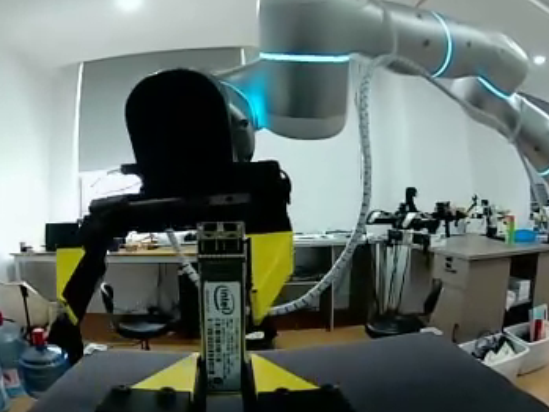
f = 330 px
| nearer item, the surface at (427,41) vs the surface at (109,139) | the surface at (427,41) |
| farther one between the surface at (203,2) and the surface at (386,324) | the surface at (203,2) |
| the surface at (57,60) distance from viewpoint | 2.50 m |
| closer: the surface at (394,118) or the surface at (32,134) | the surface at (32,134) |
